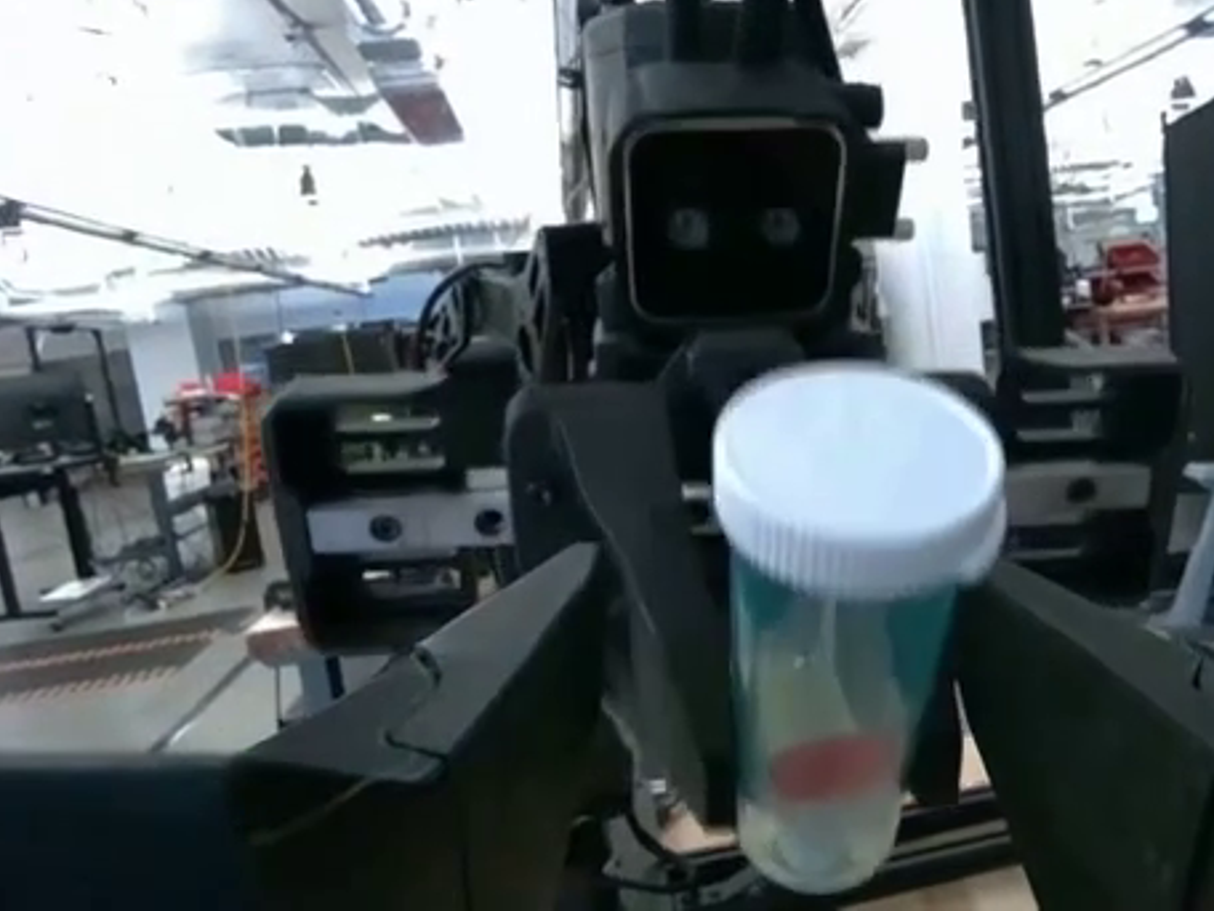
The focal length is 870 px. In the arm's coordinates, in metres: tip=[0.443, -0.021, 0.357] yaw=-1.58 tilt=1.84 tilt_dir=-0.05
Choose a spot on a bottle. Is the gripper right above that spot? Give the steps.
Bottle: pixel (858, 456)
Where the gripper would land: (826, 815)
Gap right in the image ~ 0.007 m
Gap up in the image ~ -0.021 m (as if seen from straight overhead; perspective puts the point's pixel above the landing spot)
Image right, in the arm's axes = (cos(yaw), sin(yaw)) = (cos(-1.58), sin(-1.58)) = (-0.009, -1.000)
Image up, in the arm's axes = (-sin(yaw), cos(yaw)) = (1.000, -0.009)
Move = gap right * image right + gap up * image up = 0.007 * (-0.009, -1.000) + (-0.021) * (1.000, -0.009) = (-0.021, -0.007) m
Goal = tip + move = (0.443, -0.021) + (-0.021, -0.007) = (0.422, -0.028) m
Length of the move = sqrt((-0.021)**2 + (-0.007)**2) = 0.022 m
Lined up (within 0.02 m)? 0.022 >= 0.02, so no
